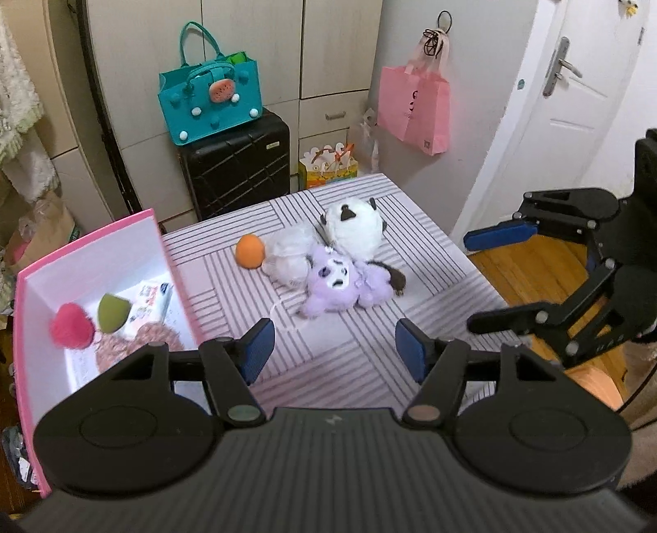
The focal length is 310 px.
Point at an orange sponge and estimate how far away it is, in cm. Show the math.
Position in the image: (249, 252)
Edges: (249, 233), (249, 269)
Size in pixels = 269 - 233 = 36 px
Physical size ~ 4.7 cm
Depth = focal length * physical size / size in pixels = 310 * 4.7 / 36 = 40.5 cm
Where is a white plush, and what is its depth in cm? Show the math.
Position in the image: (354, 224)
Edges: (326, 208), (382, 239)
Size in pixels = sqrt((382 - 326)**2 + (239 - 208)**2) = 64 px
Physical size ~ 8.4 cm
Depth = focal length * physical size / size in pixels = 310 * 8.4 / 64 = 40.7 cm
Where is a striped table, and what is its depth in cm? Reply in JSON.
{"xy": [369, 368], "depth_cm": 32.6}
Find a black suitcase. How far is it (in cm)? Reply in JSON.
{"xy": [236, 164], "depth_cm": 91.0}
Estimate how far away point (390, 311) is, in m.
0.378
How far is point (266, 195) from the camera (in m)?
1.078
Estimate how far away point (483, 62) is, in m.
0.709
